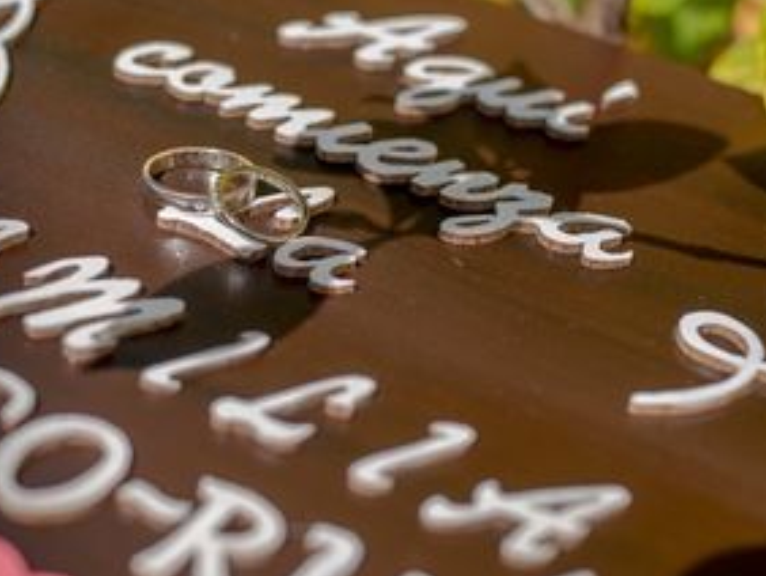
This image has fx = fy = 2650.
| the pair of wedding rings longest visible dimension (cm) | 3 |
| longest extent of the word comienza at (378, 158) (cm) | 11 |
